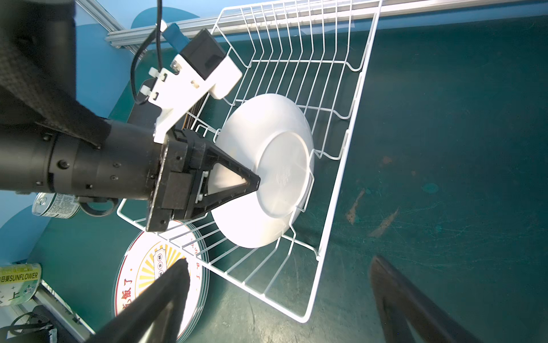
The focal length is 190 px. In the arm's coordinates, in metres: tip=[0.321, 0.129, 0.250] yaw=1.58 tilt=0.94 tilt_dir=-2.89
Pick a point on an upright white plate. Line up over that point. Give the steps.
Upright white plate: at (281, 178)
Spot straight below the gripper: (321, 254)
Offset right in the image ≈ -0.030 m
Offset up in the image ≈ 0.087 m
Image right, in the arm's axes = (cos(yaw), sin(yaw)) = (cos(1.58), sin(1.58)) = (-0.009, 1.000)
Image up, in the arm's axes = (-sin(yaw), cos(yaw)) = (-1.000, -0.009)
Move = offset right × image right + offset up × image up = -0.030 × (-0.009, 1.000) + 0.087 × (-1.000, -0.009) = (-0.087, -0.031) m
New position = tip + move = (0.321, 0.129) + (-0.087, -0.031) = (0.234, 0.098) m
Length of the move = √((-0.087)² + (-0.031)²) = 0.092 m
Lined up before moving (within 0.02 m)? 0.092 ≥ 0.02, so no
